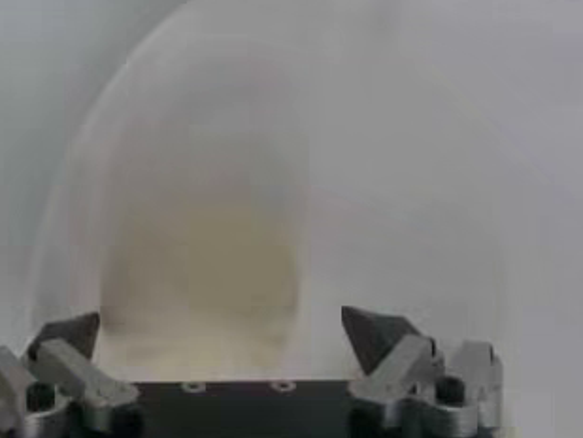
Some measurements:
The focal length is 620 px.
<question>Which has the larger depth value, the white plate at pixel (493,163) or the spot at (227,193)?</question>
<answer>the white plate at pixel (493,163)</answer>
<question>delta depth the spot at (300,187) vs the spot at (391,416) in inches? Roughly is fine.</question>
<answer>4 inches</answer>
<question>What's the depth of the spot at (282,10) in this frame in inches? Roughly is fine.</question>
<answer>10 inches</answer>
<question>From the camera, how far is the spot at (42,253) in inches? Roughly is fine.</question>
<answer>9 inches</answer>
<question>What is the distance between the camera and the spot at (195,359) in inches? Roughly is fine.</question>
<answer>10 inches</answer>
<question>Guess how far the spot at (197,0) is from the lens. (in inches) Roughly is fine.</question>
<answer>9 inches</answer>
